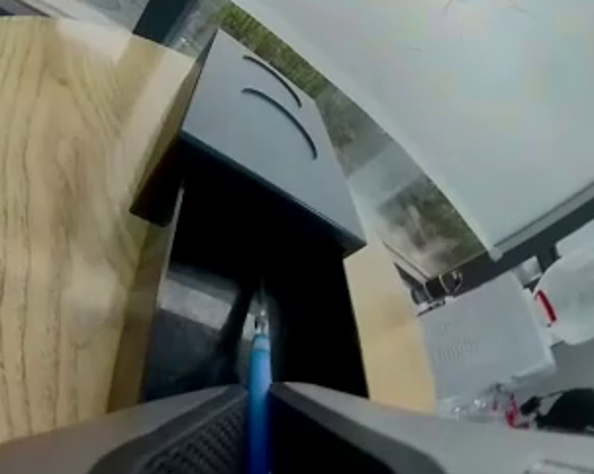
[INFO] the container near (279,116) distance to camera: 9 inches.
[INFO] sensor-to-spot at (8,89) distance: 5 inches.
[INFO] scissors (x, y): No scissors in view.
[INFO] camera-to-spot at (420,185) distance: 42 inches.
